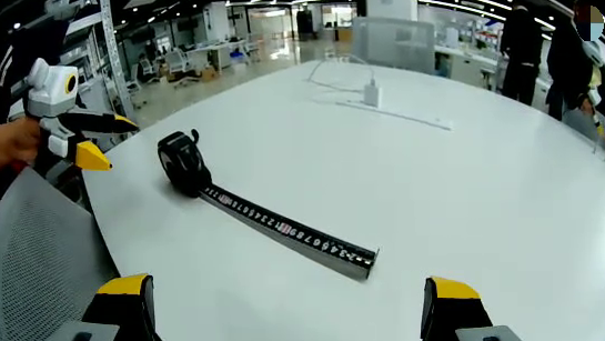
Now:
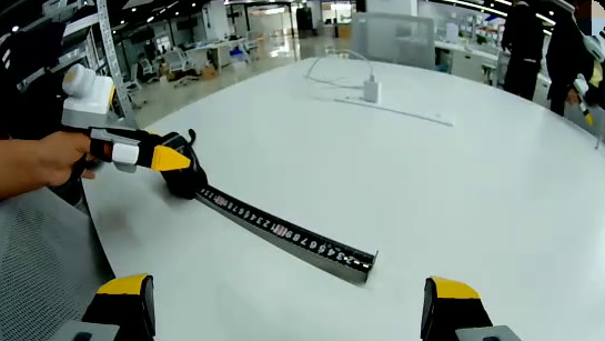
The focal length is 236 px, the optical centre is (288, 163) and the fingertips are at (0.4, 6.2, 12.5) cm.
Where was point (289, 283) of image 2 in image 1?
[292, 279]
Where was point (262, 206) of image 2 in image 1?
[265, 204]
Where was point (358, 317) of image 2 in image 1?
[359, 312]
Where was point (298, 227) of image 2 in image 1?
[301, 225]
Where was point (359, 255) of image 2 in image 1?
[361, 252]
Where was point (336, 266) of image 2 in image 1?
[339, 262]
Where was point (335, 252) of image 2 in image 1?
[338, 249]
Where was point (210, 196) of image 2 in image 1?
[214, 194]
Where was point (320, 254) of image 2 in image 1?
[323, 251]
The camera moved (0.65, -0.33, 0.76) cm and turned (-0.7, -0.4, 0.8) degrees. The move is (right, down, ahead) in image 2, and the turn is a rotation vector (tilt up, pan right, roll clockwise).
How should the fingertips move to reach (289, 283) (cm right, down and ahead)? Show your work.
Same point in image 1: (292, 279)
Lens distortion: small
Without the rotation = (292, 279) rotated by (0.7, 0.4, -0.8) degrees = (295, 275)
Disparity in y = 275 - 283 = -8 px, too small to triangulate
Estimated depth ≈ 20.0 cm
Right of the camera ≈ 0.0 cm
Down from the camera ≈ 11.2 cm
Offset = (right, down, depth) - fingertips = (0.0, 11.2, 20.0) - (0.4, 6.2, 12.5) = (-0.4, 5.0, 7.5) cm
Between the fingers? no
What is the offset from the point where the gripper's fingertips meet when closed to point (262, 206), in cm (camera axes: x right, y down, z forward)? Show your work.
Same point in image 1: (265, 204)
Lens distortion: small
Without the rotation = (265, 204) rotated by (0.7, 0.4, -0.8) degrees = (267, 201)
Disparity in x = 267 - 262 = 5 px, too small to triangulate
Estimated depth ≈ 28.9 cm
Right of the camera = (x - centre x) · depth / focal length = (262 - 288) · 28.9 / 236 = -3.2 cm
Down from the camera = (y - centre y) · depth / focal length = (206 - 163) · 28.9 / 236 = 5.3 cm
Offset = (right, down, depth) - fingertips = (-3.2, 5.3, 28.9) - (0.4, 6.2, 12.5) = (-3.6, -0.9, 16.4) cm
Between the fingers? no
